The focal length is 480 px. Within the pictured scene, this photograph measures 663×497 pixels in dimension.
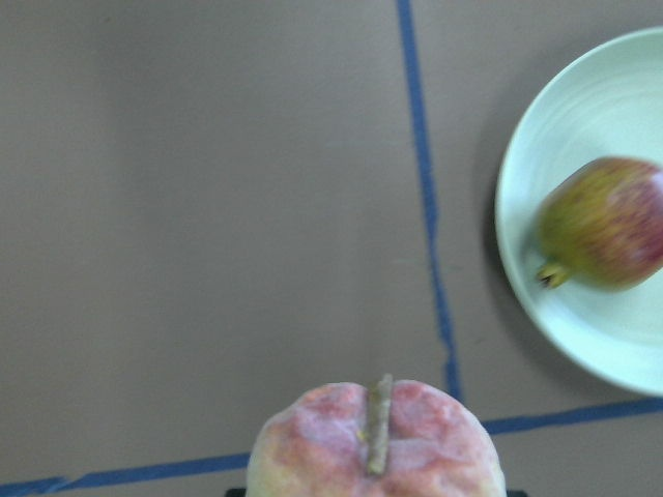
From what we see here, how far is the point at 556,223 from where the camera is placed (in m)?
0.269

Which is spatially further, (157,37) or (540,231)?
(157,37)

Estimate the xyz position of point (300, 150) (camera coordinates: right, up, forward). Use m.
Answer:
(-0.023, 0.068, 0.340)

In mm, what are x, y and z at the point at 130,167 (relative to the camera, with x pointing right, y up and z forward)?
(-146, 57, 344)

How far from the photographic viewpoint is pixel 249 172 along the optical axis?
0.340 meters

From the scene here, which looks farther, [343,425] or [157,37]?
[157,37]

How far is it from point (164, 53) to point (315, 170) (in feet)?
0.463

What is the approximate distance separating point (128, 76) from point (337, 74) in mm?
152

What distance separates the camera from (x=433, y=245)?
0.331m

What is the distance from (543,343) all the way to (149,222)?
28.5cm

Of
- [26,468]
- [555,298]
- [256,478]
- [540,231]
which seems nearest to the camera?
[256,478]

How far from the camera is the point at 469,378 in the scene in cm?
32.5

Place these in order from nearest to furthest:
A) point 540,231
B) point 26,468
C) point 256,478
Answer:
point 256,478, point 540,231, point 26,468

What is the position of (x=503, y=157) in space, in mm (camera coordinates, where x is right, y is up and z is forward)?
(119, 62, 332)

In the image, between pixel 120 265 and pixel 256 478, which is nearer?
pixel 256 478

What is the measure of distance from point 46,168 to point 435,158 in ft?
0.918

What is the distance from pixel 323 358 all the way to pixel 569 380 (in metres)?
0.166

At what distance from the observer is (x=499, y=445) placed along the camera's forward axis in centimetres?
32.1

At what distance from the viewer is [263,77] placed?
344 mm

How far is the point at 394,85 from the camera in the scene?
340mm

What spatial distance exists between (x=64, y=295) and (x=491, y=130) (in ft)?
1.058

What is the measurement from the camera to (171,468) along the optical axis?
0.329 meters

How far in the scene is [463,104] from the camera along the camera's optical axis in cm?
33.6
